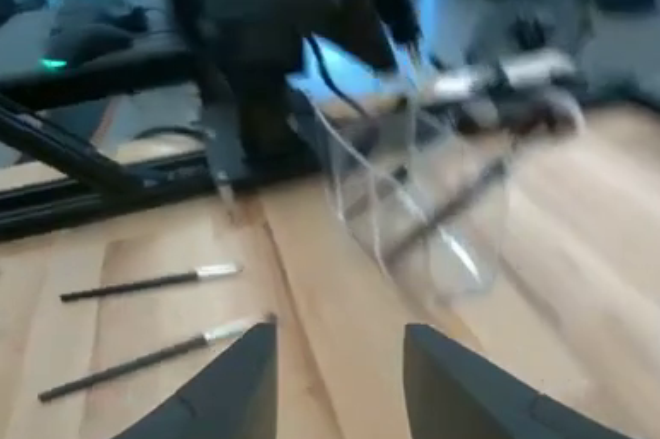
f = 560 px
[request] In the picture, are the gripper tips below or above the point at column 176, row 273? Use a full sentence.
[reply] In the picture, the gripper tips are below the point at column 176, row 273.
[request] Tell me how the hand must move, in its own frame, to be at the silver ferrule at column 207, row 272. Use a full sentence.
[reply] Shift 2.9 inches to the left, 4.0 inches down and 11.2 inches forward.
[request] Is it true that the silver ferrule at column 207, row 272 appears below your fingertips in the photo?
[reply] No.
